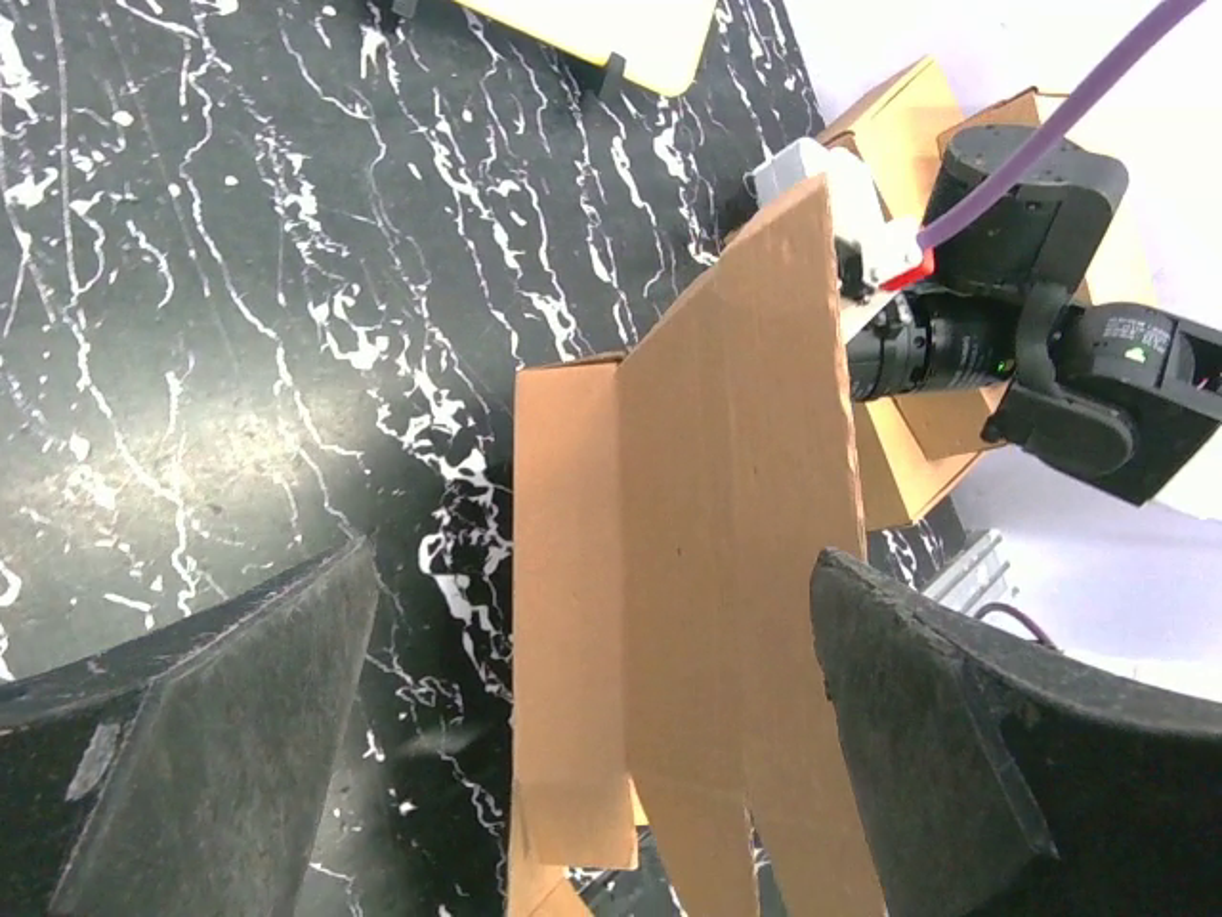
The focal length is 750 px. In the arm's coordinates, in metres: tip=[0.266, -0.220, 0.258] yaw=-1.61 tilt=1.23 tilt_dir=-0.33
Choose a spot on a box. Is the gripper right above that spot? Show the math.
Box: at (684, 467)
Spot straight below the gripper: (250, 608)
Gap right in the image ≈ 0.094 m
Gap up in the image ≈ 0.048 m
Image right, in the arm's axes = (cos(yaw), sin(yaw)) = (cos(-1.61), sin(-1.61)) = (-0.039, -0.999)
Image up, in the arm's axes = (-sin(yaw), cos(yaw)) = (0.999, -0.039)
Move = gap right × image right + gap up × image up = 0.094 × (-0.039, -0.999) + 0.048 × (0.999, -0.039) = (0.044, -0.096) m
Target = tip + move = (0.266, -0.220) + (0.044, -0.096) = (0.310, -0.316) m
Distance to move = √(0.044² + (-0.096)²) = 0.106 m
Lined up (within 0.02 m)? 0.106 ≥ 0.02, so no
